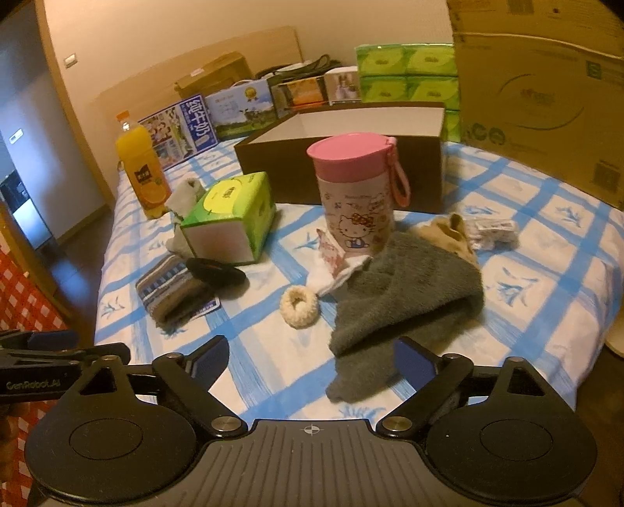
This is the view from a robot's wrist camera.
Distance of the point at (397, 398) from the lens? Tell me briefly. Roughly 21.8 centimeters.
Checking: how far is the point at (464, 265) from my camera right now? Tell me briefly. 23.2 centimeters, roughly.
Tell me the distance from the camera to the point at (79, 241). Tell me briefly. 225.3 centimeters, roughly.
